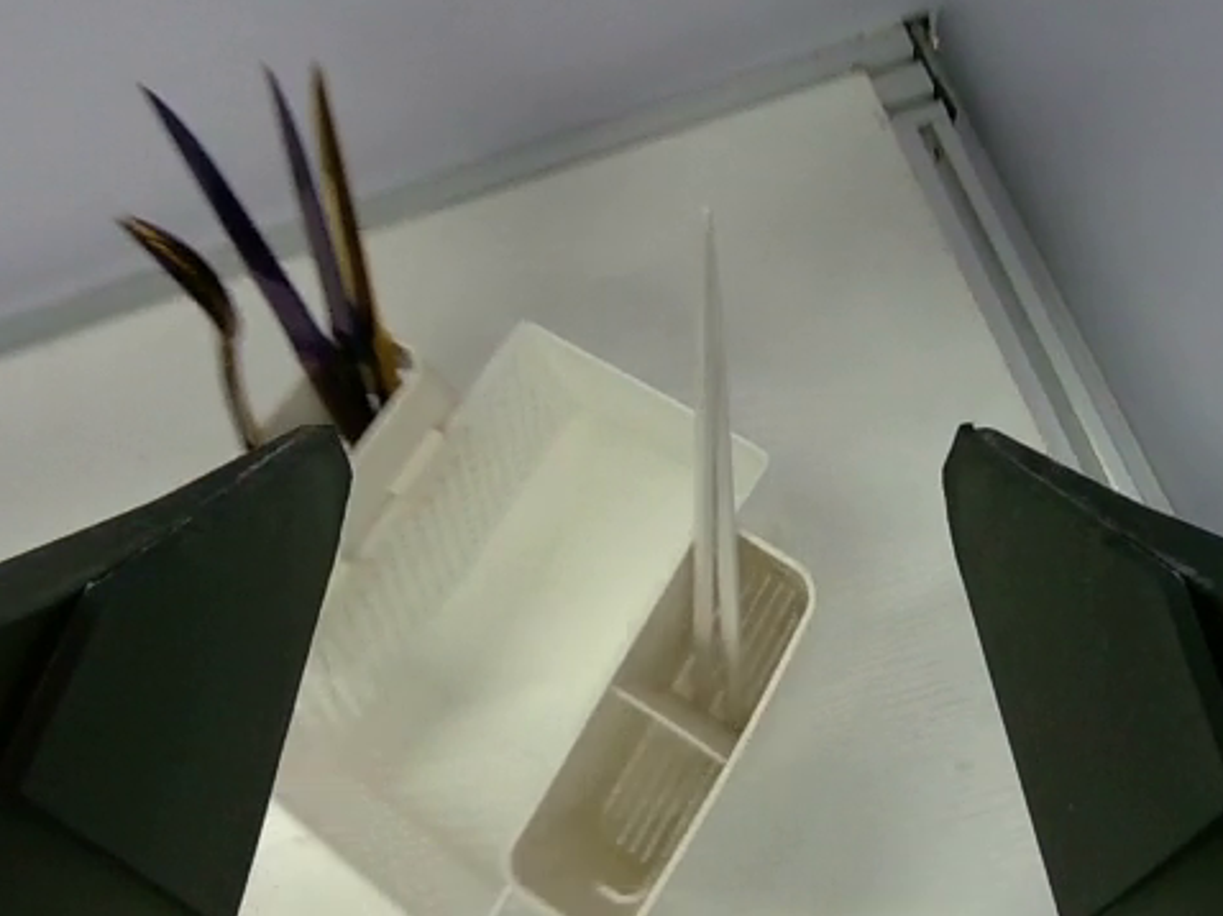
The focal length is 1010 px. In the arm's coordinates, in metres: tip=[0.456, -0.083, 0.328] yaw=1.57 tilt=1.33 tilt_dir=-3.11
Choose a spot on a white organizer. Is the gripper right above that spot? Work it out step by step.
White organizer: at (495, 543)
Where the gripper would land: (743, 655)
Gap right in the picture ≈ -0.123 m
Gap up in the picture ≈ 0.070 m
Picture right, in the arm's axes = (cos(yaw), sin(yaw)) = (cos(1.57), sin(1.57)) = (0.001, 1.000)
Picture up, in the arm's axes = (-sin(yaw), cos(yaw)) = (-1.000, 0.001)
Move = gap right * picture right + gap up * picture up = -0.123 * (0.001, 1.000) + 0.070 * (-1.000, 0.001) = (-0.070, -0.123) m
New position = tip + move = (0.456, -0.083) + (-0.070, -0.123) = (0.386, -0.206) m
Length of the move = sqrt((-0.070)^2 + (-0.123)^2) = 0.142 m
Lined up (within 0.02 m)? 0.142 >= 0.02, so no
